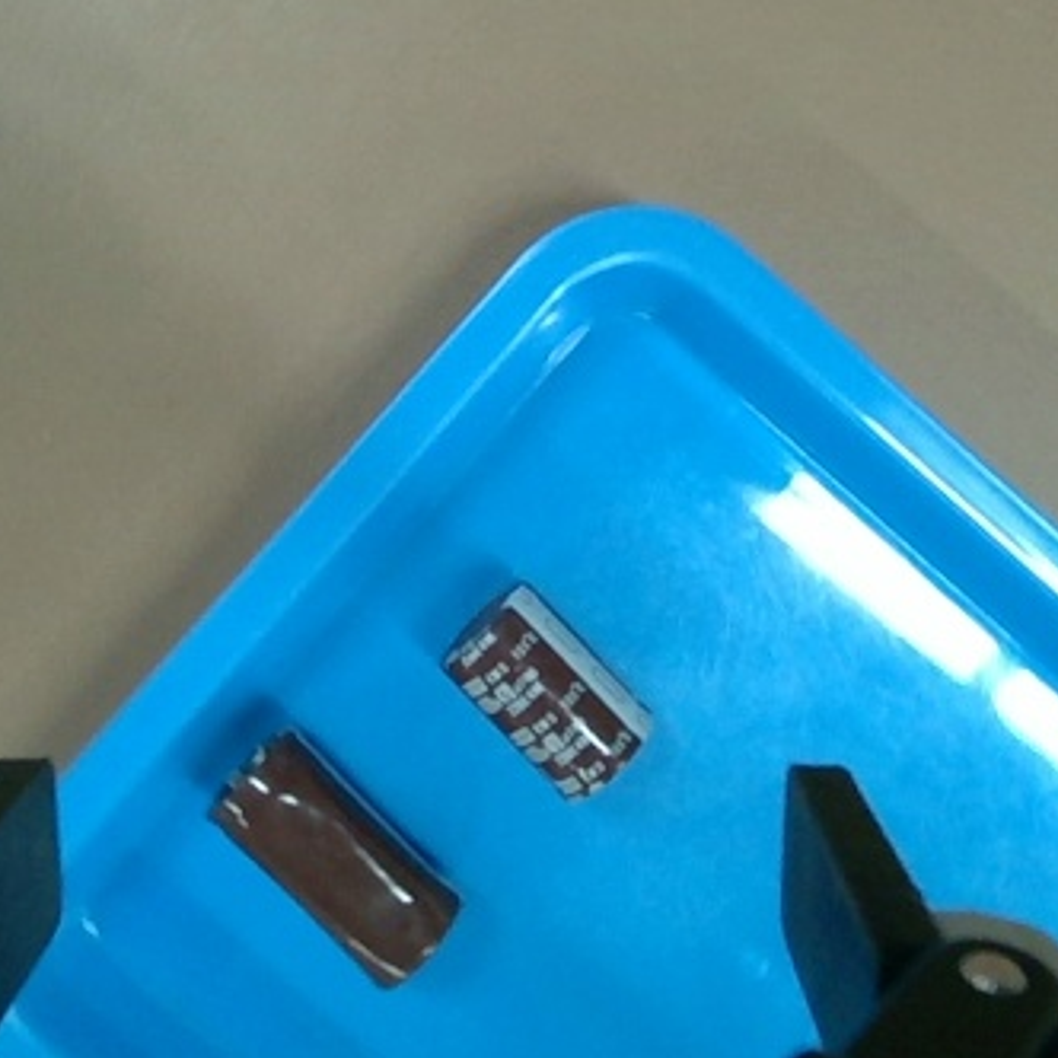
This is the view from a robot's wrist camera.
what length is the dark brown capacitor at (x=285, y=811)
0.061m
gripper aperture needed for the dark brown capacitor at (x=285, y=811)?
0.025m
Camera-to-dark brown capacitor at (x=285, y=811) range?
0.287m
